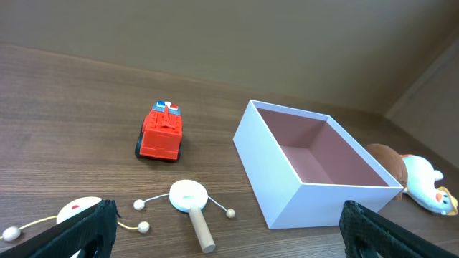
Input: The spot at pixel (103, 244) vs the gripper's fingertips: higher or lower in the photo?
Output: lower
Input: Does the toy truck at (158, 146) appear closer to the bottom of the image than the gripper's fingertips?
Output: no
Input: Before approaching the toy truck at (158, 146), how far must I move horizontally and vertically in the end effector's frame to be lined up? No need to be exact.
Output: left by 9 cm; down by 8 cm
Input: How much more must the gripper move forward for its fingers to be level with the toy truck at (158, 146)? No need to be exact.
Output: 19 cm
